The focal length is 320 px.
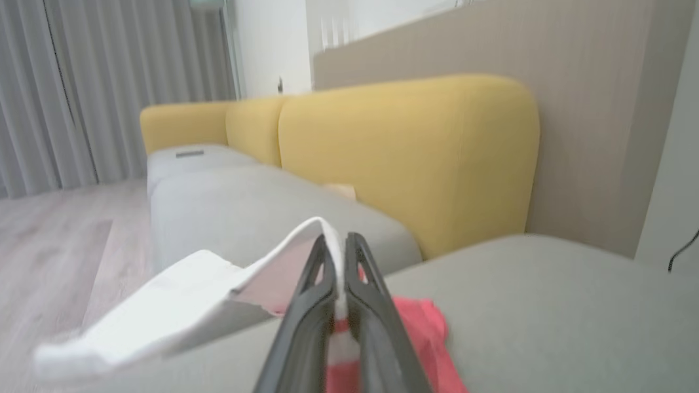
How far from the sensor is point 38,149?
263.5 centimetres

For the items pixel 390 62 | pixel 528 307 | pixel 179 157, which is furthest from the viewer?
pixel 179 157

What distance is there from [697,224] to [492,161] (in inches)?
22.39

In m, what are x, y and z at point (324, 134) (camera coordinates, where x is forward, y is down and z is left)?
(1.185, -0.226, 0.092)

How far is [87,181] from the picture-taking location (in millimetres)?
2884

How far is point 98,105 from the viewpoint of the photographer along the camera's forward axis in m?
2.85

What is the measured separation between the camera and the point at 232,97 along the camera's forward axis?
11.330 feet

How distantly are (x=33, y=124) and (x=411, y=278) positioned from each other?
11.759ft

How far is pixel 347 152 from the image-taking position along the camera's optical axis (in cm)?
105.9

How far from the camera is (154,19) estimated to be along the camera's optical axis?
2.96 meters

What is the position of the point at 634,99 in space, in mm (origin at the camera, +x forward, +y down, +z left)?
(663, -200, -585)

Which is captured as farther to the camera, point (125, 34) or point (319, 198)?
point (125, 34)

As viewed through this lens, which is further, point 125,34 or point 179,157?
point 125,34

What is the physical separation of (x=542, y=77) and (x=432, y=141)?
13.54 inches

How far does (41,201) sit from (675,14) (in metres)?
3.66

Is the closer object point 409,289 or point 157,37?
point 409,289

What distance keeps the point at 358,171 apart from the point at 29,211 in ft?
8.76

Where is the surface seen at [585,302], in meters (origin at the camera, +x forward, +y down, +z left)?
(0.399, 0.134, -0.300)

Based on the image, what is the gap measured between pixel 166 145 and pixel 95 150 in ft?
3.39

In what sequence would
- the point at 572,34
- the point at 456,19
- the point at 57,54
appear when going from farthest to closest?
the point at 57,54 → the point at 456,19 → the point at 572,34

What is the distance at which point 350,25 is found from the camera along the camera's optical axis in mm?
1889

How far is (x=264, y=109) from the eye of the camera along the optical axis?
5.647 feet

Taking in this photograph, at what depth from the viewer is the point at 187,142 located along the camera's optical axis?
2.53m
